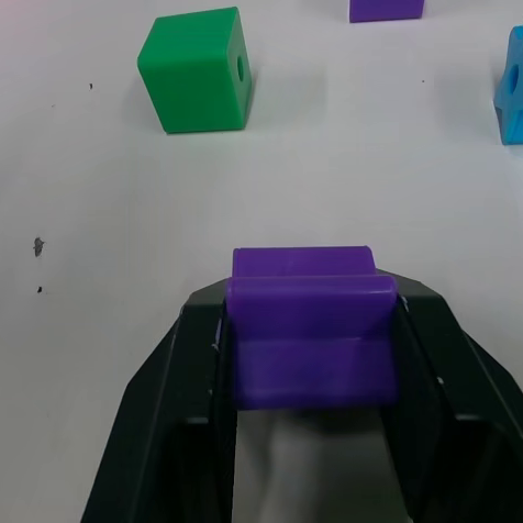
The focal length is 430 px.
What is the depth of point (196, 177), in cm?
14.3
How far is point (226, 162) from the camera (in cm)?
14.5
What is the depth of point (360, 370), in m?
0.076
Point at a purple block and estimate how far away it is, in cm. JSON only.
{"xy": [311, 337], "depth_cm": 7.9}
